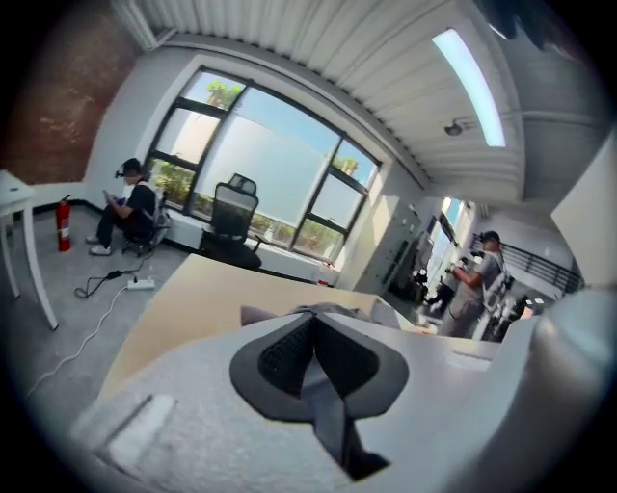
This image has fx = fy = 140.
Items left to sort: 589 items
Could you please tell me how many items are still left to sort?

There are 589 items left to sort.

What's the camera depth reading for the office chair at (231, 206)?

Around 137 centimetres.

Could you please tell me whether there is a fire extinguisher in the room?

Yes, there is a red fire extinguisher on the floor at the left.

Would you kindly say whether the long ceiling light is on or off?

It is switched on.

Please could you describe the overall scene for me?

This is a fisheye view of a bright indoor workspace with large dark-framed windows and a ribbed white ceiling. One person sits near the wall on the left and another stands on the right, with a black chair by the windows. A pale table and a dark, angular object are in the foreground.

